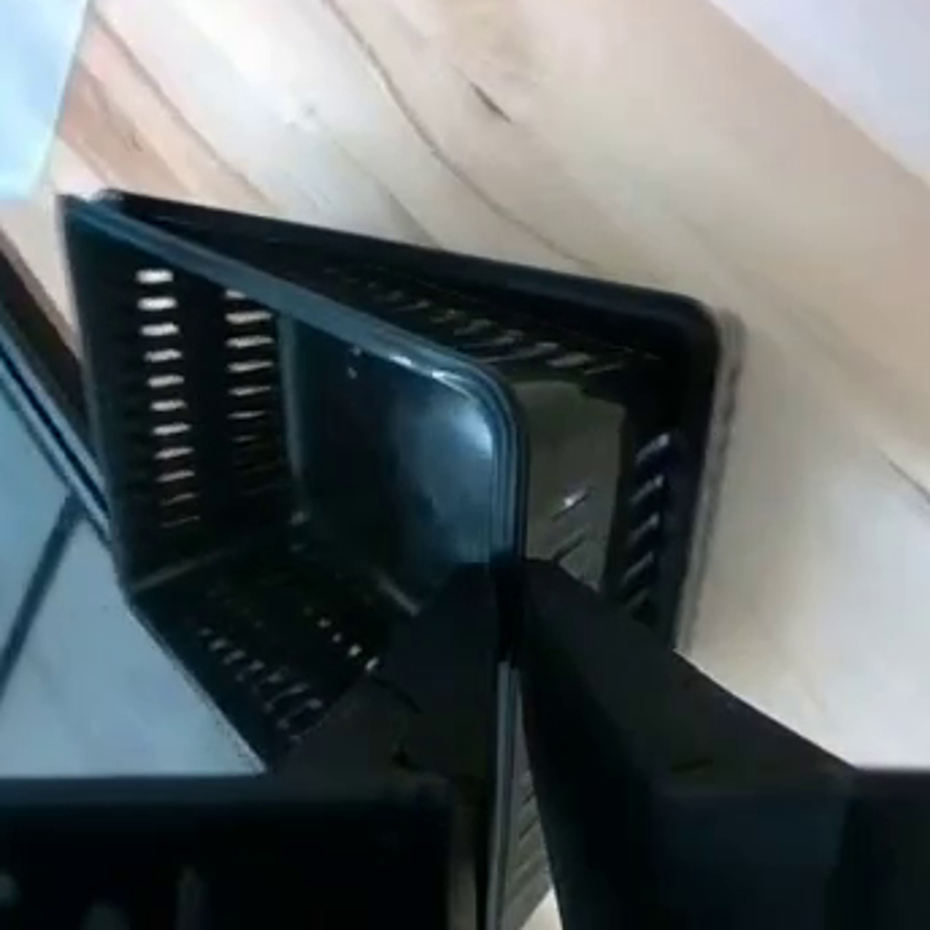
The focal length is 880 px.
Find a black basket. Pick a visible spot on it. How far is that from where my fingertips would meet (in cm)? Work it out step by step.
Where the fingertips would meet: pixel (500, 605), depth ≈ 11.0 cm
Black basket: pixel (396, 414), depth ≈ 22.8 cm
Ahead = object depth - fingertip depth = 22.8 - 11.0 = 11.8 cm
Right of the fingertips ≈ -1.6 cm
Down from the fingertips ≈ -2.9 cm
Total distance = √(ahead² + right² + down²) = √(11.8² + (-1.6)² + (-2.9)²) = 12.3 cm
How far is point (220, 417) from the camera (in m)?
0.240
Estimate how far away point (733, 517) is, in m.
0.192
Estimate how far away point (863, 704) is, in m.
0.184
